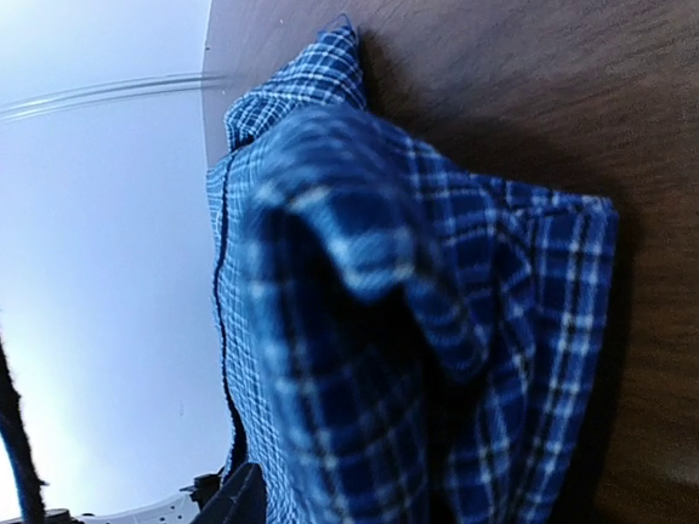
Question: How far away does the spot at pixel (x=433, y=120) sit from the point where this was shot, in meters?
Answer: 0.083 m

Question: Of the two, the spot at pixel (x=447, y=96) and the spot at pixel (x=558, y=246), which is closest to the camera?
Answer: the spot at pixel (x=558, y=246)

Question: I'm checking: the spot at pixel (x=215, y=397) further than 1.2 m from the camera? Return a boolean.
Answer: false

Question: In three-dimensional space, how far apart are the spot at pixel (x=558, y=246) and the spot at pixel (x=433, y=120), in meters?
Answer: 0.043 m

